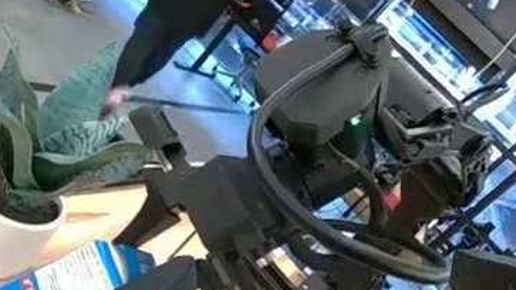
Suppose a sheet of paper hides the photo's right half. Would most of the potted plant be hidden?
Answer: no
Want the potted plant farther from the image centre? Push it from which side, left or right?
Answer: right
